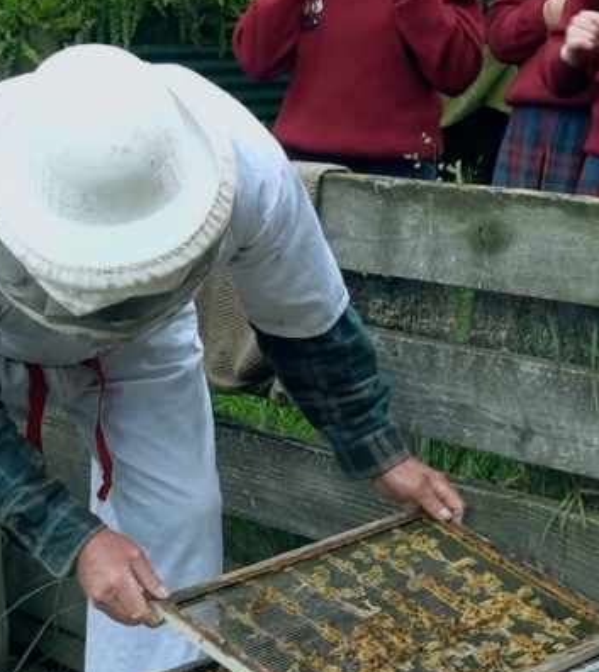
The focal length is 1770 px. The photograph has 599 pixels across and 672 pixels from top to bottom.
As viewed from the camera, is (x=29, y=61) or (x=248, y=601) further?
(x=29, y=61)

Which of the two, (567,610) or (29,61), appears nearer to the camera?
(567,610)

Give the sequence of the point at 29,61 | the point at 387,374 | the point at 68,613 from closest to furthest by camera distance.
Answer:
the point at 387,374 < the point at 68,613 < the point at 29,61

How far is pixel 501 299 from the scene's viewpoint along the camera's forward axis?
3.79 m

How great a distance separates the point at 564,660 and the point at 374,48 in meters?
1.94

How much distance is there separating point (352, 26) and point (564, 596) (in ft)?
5.97

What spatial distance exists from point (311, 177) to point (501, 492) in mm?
848

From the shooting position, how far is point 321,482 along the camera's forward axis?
423 centimetres

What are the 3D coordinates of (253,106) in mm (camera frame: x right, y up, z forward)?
(-179, 901, 7026)

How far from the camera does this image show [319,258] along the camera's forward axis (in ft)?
11.9

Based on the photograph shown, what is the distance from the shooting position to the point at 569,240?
357cm

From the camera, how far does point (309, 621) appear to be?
134 inches

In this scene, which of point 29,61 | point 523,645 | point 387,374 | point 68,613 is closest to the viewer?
point 523,645

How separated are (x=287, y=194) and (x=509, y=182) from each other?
1233 millimetres

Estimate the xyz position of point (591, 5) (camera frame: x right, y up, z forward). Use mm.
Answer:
(688, 777, 4214)

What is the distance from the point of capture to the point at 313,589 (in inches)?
138

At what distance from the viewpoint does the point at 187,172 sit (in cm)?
310

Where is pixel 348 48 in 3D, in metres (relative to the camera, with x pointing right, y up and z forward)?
(0.13, 0.75, 4.69)

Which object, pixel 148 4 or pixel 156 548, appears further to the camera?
pixel 148 4

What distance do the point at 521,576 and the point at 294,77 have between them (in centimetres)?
177

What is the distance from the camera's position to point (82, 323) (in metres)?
3.14

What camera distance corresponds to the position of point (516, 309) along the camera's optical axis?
376 centimetres

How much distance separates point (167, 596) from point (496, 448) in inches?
32.0
